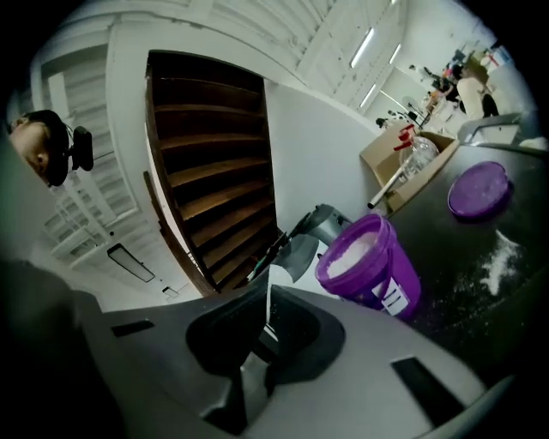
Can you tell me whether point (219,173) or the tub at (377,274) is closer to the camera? It's the tub at (377,274).
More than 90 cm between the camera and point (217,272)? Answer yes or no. yes
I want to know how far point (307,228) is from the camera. Looks like 108.2 cm.
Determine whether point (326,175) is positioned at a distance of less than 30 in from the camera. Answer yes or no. no
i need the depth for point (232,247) Its depth is about 140.0 cm.
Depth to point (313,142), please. It's 123.1 cm away.
